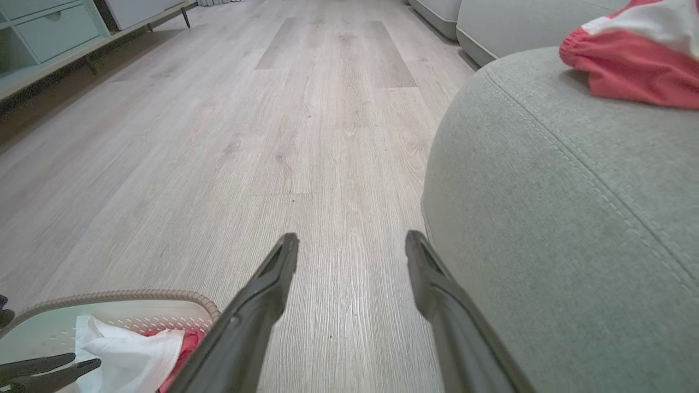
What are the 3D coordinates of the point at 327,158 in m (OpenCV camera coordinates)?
(-0.060, -0.112, 0.783)

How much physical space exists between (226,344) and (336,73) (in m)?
1.358

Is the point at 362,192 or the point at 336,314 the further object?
the point at 362,192

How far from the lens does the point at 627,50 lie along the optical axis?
0.176 m

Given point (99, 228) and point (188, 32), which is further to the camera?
point (188, 32)

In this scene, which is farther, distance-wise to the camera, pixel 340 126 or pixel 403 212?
pixel 340 126

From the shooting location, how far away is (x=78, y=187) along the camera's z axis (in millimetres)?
752

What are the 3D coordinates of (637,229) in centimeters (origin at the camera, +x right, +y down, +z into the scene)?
(15.1, 1.6, 13.9)

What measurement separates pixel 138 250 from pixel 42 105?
1.331 m

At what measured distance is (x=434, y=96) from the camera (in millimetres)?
1046

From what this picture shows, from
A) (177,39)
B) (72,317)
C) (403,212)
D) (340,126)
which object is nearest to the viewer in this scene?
(72,317)

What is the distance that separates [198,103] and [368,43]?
40.98 inches

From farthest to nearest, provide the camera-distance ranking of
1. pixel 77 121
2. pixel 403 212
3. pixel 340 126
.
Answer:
pixel 77 121, pixel 340 126, pixel 403 212

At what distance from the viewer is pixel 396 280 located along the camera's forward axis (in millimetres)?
495

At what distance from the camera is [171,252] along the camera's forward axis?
56.9cm

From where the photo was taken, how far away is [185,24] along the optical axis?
7.864ft

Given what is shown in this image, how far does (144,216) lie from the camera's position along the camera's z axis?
65.3 cm

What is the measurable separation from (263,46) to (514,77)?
5.892 feet

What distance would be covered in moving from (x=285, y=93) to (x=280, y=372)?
102.4 cm

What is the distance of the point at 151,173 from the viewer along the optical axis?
0.778 m

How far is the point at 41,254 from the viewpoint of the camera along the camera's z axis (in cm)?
58.4

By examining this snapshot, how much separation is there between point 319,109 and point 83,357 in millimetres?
894

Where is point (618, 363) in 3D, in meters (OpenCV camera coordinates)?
(0.135, 0.082, 0.130)
